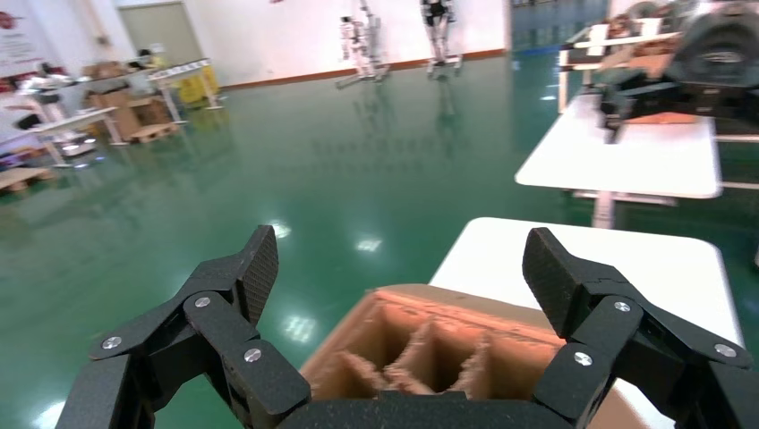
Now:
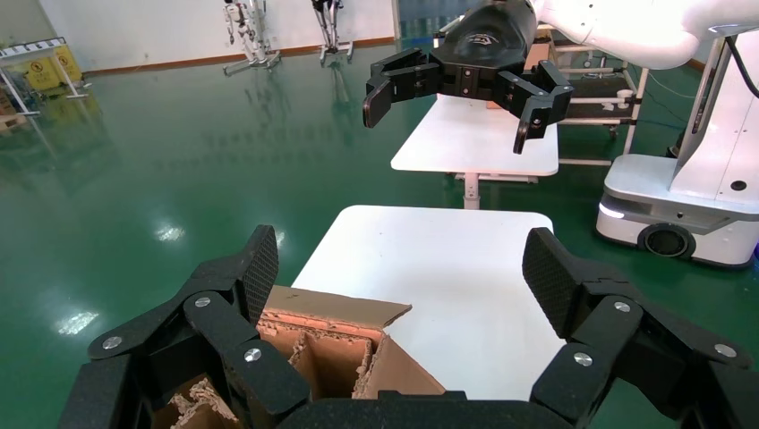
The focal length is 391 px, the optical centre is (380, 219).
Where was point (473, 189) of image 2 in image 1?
[606, 208]
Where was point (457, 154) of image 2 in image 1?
[588, 170]
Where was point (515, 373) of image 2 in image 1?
hidden
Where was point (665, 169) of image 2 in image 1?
out of view
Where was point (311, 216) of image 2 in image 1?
[417, 225]
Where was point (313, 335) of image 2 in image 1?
[495, 336]
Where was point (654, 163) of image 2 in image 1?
out of view
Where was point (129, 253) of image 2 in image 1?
hidden
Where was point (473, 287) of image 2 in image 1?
hidden
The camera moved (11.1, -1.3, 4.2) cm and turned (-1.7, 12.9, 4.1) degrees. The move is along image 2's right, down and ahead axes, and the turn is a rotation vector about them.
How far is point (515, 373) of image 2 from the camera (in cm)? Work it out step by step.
In image 1: hidden, so can't triangulate
Depth by eye ≈ 63.9 cm
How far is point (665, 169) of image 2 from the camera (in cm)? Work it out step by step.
In image 1: out of view, so can't triangulate
Depth by eye ≈ 187.3 cm
